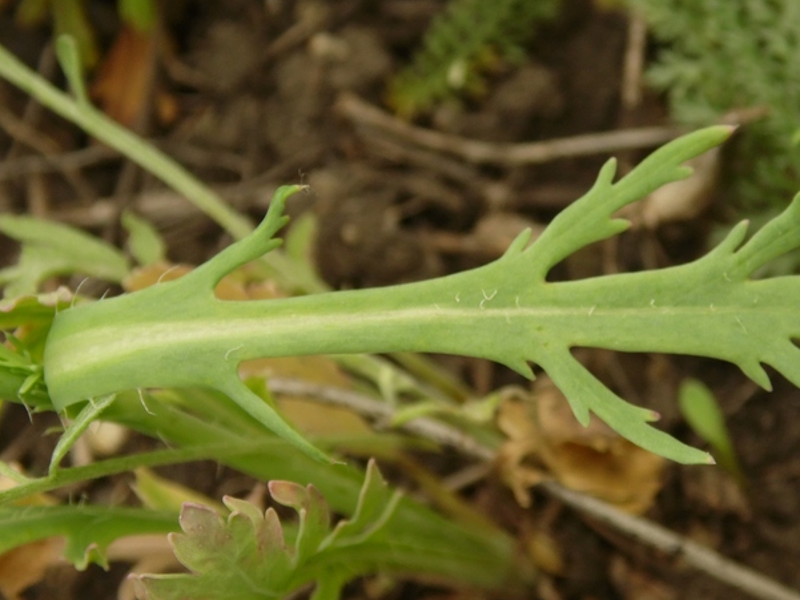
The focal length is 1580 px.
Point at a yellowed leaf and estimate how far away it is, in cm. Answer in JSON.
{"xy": [574, 452], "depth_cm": 12.5}
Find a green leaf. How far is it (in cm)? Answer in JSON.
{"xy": [587, 311], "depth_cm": 9.8}
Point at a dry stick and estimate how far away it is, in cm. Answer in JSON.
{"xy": [644, 534], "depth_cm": 12.4}
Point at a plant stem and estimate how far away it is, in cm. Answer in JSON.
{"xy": [87, 120], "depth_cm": 12.8}
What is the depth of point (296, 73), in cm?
15.8
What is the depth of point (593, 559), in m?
0.134
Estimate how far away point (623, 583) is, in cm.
13.3
